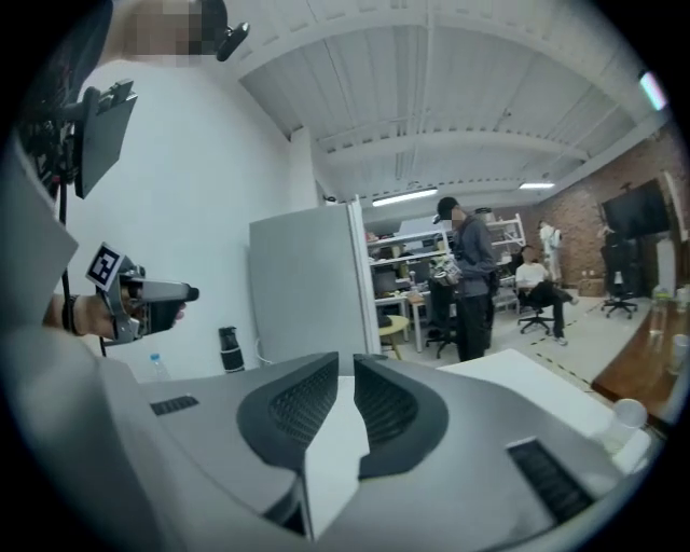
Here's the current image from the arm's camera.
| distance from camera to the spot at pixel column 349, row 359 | 26.9 in |
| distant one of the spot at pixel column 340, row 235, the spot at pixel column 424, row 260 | the spot at pixel column 424, row 260 |
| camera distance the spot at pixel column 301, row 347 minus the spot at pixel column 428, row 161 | -63.9 in |
